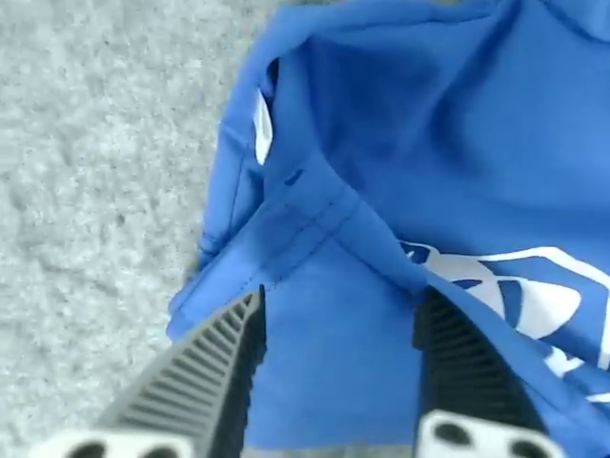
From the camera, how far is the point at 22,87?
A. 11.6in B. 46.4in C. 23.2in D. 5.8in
D
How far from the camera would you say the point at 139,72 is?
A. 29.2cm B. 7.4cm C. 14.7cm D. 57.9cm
C
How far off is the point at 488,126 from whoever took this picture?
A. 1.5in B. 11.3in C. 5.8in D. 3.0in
C
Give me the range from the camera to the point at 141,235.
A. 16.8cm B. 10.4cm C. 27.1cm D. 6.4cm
A
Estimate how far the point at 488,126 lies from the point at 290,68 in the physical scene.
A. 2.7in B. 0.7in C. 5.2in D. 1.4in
A
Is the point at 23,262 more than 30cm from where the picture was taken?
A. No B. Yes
A
